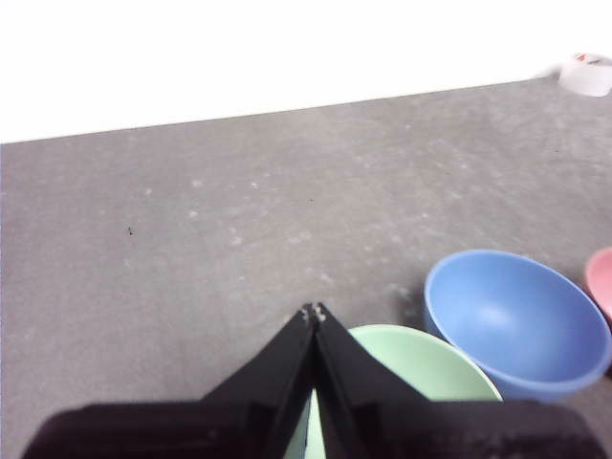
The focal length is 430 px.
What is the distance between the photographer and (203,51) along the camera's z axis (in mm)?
697

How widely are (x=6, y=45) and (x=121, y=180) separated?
23.6 cm

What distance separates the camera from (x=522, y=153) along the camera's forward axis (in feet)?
2.424

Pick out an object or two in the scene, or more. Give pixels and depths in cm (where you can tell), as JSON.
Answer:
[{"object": "green bowl", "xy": [421, 363], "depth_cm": 35.1}, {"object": "red bowl", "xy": [602, 282]}, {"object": "blue bowl", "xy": [516, 320], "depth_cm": 43.1}]

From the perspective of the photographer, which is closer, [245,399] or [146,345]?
[245,399]

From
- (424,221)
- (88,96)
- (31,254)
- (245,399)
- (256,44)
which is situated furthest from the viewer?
(256,44)

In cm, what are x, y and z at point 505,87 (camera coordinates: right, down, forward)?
(42.4, -31.6, 96.5)

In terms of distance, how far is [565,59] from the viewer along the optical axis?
100.5 centimetres

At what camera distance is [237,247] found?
0.526 meters

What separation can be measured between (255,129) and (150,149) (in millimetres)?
179

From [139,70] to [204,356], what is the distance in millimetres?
487

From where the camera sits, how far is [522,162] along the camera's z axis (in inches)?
28.19

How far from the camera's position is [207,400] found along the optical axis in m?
0.082

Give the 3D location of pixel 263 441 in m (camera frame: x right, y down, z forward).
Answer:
(-0.008, 0.032, 0.067)

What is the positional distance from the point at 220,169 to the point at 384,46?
0.405 meters

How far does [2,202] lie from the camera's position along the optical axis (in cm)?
57.0

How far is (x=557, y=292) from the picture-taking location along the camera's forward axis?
406mm

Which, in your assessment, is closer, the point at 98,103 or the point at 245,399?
the point at 245,399
